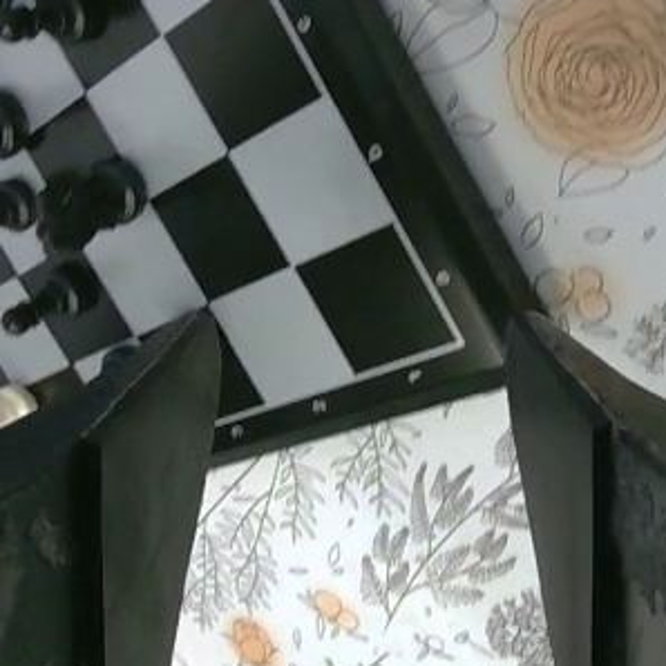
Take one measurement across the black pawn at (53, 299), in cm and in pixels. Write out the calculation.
Real span ≈ 2.8 cm
Edges: (4, 329), (94, 275)
Apparent span = sqrt((94 - 4)^2 + (329 - 275)^2) = 105 px
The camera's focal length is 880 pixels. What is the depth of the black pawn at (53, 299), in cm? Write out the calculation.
Depth = focal length * real span / apparent span = 880 * 2.8 / 105 = 23.5 cm
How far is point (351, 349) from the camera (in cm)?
21.6
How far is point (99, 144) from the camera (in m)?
0.230
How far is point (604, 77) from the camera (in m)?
0.181
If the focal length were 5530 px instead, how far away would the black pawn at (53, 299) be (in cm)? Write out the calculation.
Depth = focal length * real span / apparent span = 5530 * 2.8 / 105 = 147.5 cm
